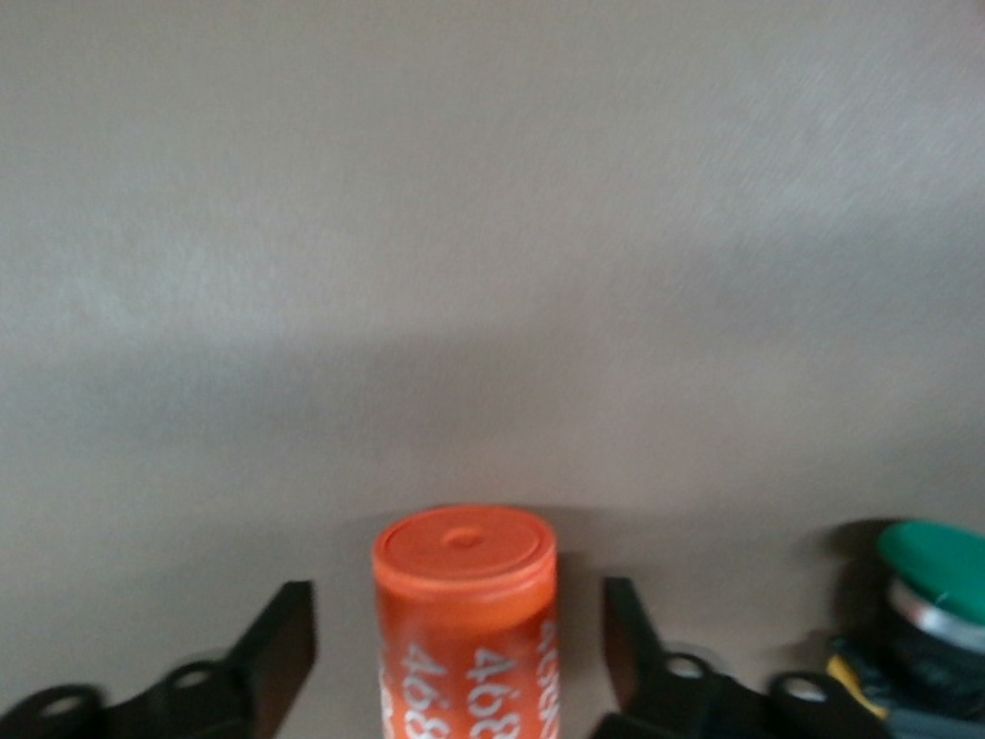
[request] Hand placement for shoving the green-capped button at 934,558 toward the gripper: right or left side of it, from the camera's view?
Options: right | left
[reply] right
[request] If this photo were rotated a quarter turn clockwise, which part would the green-capped button at 934,558 end up in, top or bottom?
Options: top | bottom
[reply] bottom
